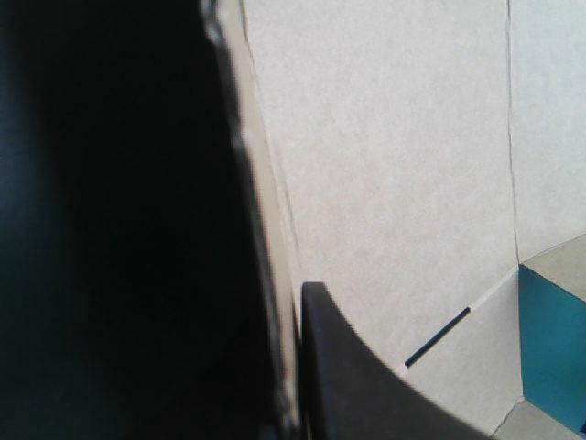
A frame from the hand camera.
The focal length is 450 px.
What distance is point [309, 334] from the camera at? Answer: 91 millimetres
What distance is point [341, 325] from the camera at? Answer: 92 millimetres
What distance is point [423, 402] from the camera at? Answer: 66 millimetres
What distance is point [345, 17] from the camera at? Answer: 180 millimetres
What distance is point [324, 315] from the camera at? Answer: 96 millimetres
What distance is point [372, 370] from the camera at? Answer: 76 millimetres
